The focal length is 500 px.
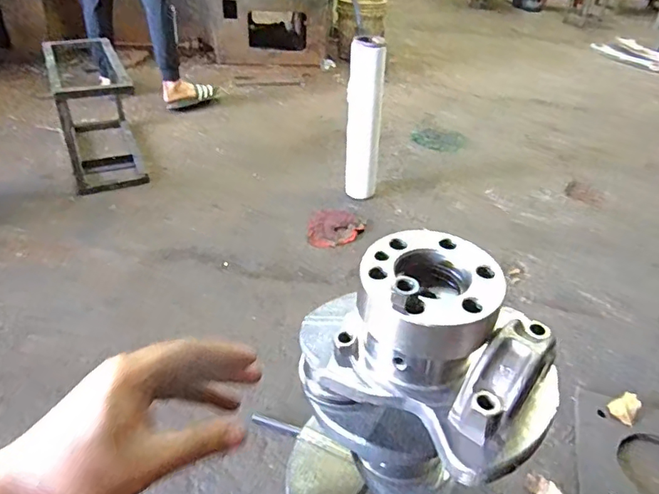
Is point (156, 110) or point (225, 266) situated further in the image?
point (156, 110)

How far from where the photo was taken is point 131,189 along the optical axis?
1687 mm

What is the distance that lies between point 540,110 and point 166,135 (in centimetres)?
177.6

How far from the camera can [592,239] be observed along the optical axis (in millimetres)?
1533

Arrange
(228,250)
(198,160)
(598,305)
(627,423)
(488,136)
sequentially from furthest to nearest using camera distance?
(488,136) → (198,160) → (228,250) → (598,305) → (627,423)

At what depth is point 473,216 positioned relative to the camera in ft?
5.494

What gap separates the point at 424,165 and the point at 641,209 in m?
0.763

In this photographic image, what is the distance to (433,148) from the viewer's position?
6.790ft

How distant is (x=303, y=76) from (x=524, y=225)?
5.120 ft

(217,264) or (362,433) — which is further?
(217,264)

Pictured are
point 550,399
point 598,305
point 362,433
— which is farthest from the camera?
point 598,305

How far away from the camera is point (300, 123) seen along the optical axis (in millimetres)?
2187

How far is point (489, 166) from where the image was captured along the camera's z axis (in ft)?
6.383

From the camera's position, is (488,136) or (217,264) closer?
(217,264)

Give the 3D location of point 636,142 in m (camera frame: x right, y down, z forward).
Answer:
(1.375, -0.467, 2.214)

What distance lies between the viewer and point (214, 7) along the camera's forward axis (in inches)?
101.95

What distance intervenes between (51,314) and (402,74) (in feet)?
7.218

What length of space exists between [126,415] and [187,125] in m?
1.991

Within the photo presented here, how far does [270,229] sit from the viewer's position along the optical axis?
159.0 cm

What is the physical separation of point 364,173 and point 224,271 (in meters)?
0.569

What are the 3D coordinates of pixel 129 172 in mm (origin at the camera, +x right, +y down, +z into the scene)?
(-701, -261, 1773)

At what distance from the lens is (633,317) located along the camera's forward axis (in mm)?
1254

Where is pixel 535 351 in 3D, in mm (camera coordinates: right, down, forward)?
(105, 53, 254)
